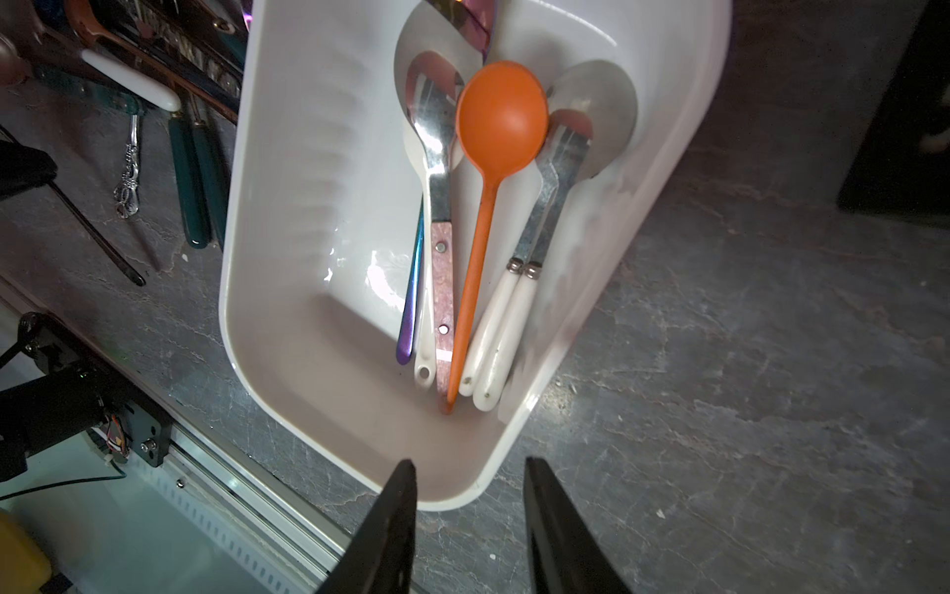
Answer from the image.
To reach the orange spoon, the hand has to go right.
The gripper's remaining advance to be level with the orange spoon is 10 centimetres.
